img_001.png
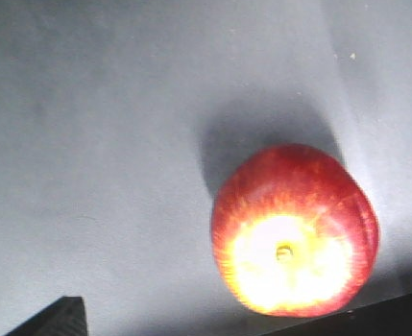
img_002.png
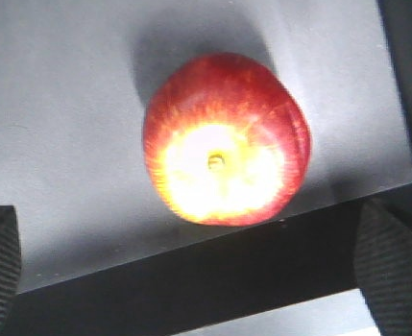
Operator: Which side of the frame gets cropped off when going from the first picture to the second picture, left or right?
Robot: left
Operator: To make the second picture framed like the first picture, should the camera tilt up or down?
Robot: up
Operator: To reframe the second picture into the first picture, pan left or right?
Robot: left
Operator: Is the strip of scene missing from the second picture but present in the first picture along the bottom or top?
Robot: top
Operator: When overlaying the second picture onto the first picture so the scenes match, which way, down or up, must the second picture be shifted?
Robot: down
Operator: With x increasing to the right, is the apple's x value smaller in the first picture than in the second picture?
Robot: no
